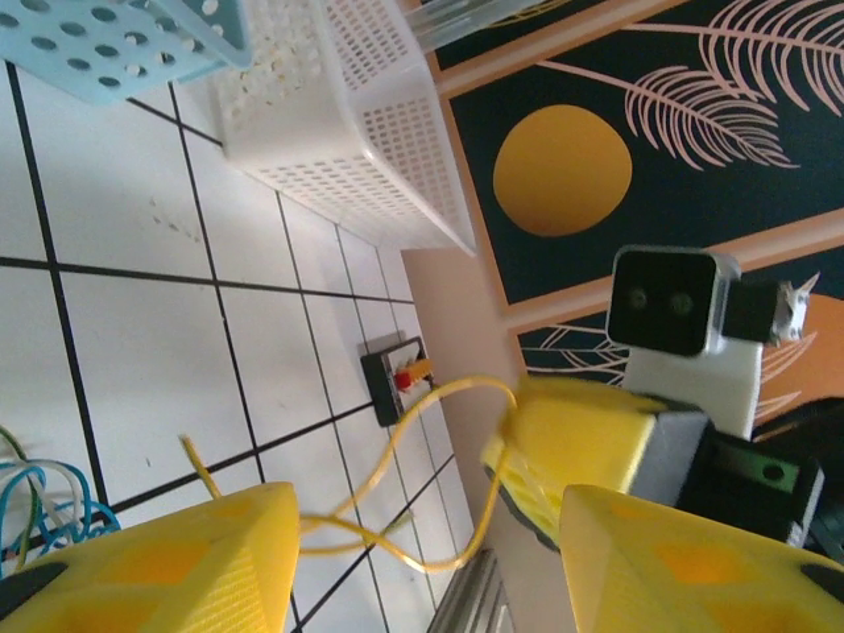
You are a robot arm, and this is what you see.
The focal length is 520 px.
Prompt: tell me up or down in the wrist image to point at the white basket seen at x=332, y=119
Response: I'd say up.

Prompt: Measure the sideways offset of the white basket seen at x=332, y=119 from the jaws.
Response: From here, 5.1 cm left.

Prompt: In the gripper's camera frame: up or down to point at the blue basket seen at x=103, y=52?
Response: Up, as the camera sees it.

Prompt: The gripper must shift which way to line up with the blue basket seen at x=103, y=52, left or right?
Response: Pretty sure it's left.

